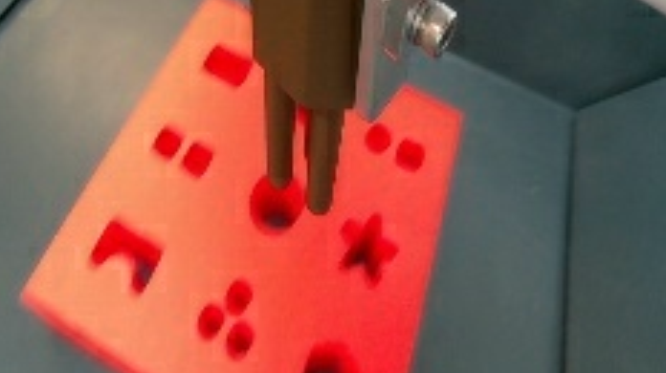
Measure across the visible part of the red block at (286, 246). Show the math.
Physical span ≈ 22.5 cm
Edge pixels: (116, 142), (418, 326)
Span in the image = √((418 − 116)² + (326 − 142)²) = 354 px
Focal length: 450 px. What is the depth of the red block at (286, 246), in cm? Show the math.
Distance from the camera = focal length × physical span / span in the image = 450 × 22.5 / 354 = 28.6 cm
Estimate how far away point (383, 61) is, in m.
0.12
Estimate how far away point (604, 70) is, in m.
0.39
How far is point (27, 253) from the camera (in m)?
0.33
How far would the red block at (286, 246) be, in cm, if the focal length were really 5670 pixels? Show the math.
Distance from the camera = focal length × physical span / span in the image = 5670 × 22.5 / 354 = 360.4 cm
